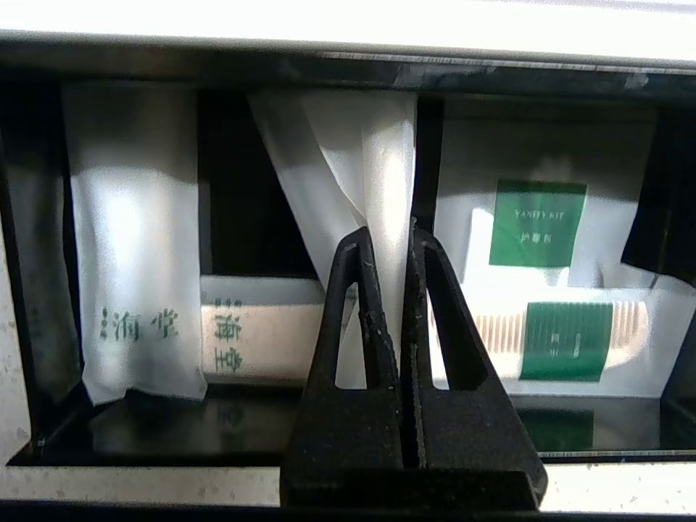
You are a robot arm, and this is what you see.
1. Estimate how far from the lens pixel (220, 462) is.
The estimated depth of pixel (220, 462) from the camera is 5.1 inches.
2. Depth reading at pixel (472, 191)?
In camera coordinates, pixel (472, 191) has a depth of 5.9 inches.
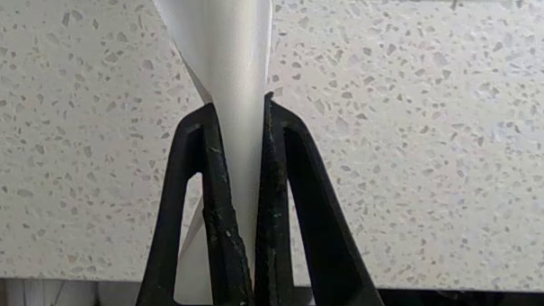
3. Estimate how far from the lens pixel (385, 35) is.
The estimated depth of pixel (385, 35) from the camera is 10.3 inches.
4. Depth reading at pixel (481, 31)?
In camera coordinates, pixel (481, 31) has a depth of 10.5 inches.
